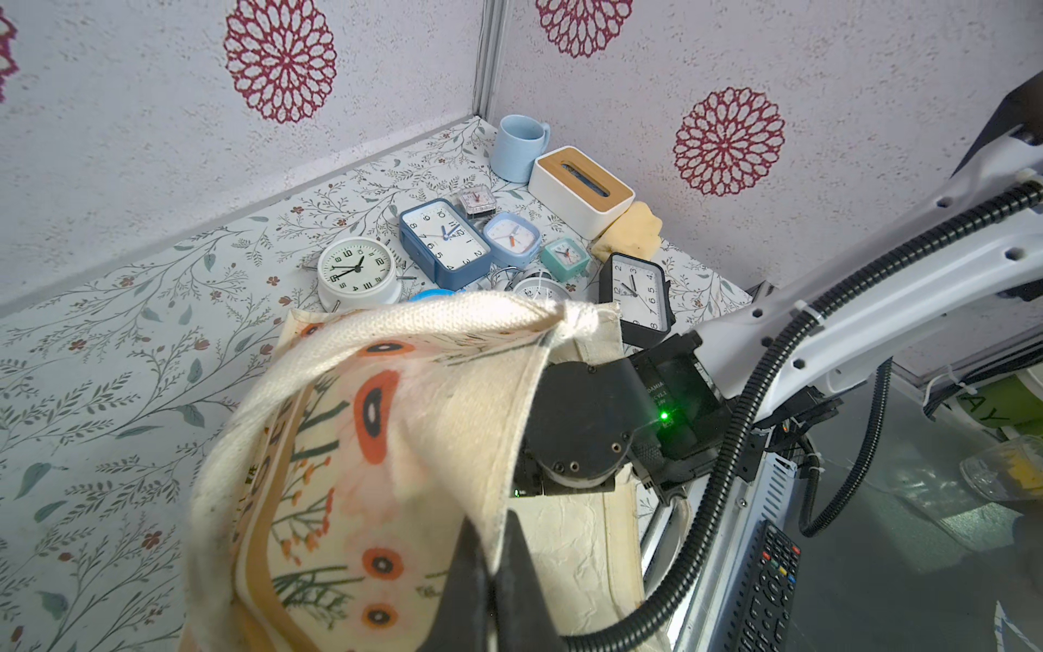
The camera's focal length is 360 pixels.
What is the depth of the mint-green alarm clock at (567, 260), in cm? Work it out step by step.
Physical size ≈ 6.9 cm
Edge pixels: (552, 242), (578, 273)
Size in the image = sqrt((578 - 552)^2 + (273 - 242)^2) = 40 px
Distance from the camera = focal length * physical size / size in the image = 360 * 6.9 / 40 = 62.1 cm
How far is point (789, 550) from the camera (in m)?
0.425
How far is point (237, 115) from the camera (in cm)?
51.5
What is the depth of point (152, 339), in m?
0.435
